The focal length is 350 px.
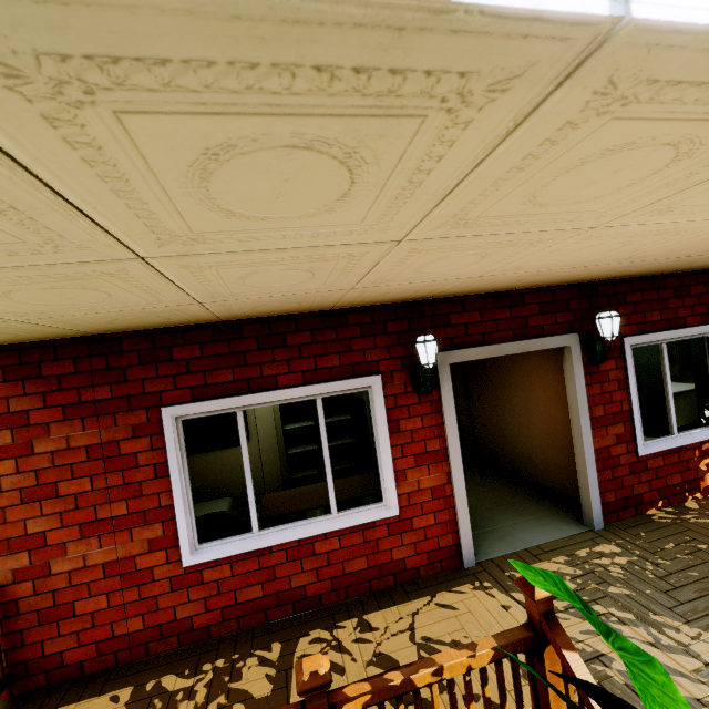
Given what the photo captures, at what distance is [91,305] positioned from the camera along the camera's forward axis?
75.4 inches

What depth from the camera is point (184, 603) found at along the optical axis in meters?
3.12

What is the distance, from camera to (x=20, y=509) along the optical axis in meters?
2.87

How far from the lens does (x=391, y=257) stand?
1.76 meters

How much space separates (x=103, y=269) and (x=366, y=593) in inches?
140

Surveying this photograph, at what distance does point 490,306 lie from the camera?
3824mm

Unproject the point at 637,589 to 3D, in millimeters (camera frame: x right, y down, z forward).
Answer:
(2444, 2032, 3061)

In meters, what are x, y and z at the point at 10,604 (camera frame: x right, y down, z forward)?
(-2.76, 2.01, 2.85)

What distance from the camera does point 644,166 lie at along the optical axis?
1.08 metres

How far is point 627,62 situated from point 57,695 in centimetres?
478

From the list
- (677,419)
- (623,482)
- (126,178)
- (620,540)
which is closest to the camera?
(126,178)

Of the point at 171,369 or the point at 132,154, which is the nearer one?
the point at 132,154

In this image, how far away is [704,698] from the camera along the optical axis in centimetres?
215

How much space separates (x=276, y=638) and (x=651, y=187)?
12.9 ft

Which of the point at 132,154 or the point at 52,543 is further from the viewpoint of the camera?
the point at 52,543

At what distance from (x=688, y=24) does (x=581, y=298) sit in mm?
4085

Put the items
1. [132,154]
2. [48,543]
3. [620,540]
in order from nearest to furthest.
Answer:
[132,154] < [48,543] < [620,540]

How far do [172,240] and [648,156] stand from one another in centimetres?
146

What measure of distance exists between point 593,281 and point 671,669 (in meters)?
3.49

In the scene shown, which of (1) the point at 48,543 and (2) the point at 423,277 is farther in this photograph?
(1) the point at 48,543

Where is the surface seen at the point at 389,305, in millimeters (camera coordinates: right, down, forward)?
(353, -498, 3582)

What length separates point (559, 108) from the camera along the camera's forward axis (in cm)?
73

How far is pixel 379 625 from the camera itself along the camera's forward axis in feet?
10.0
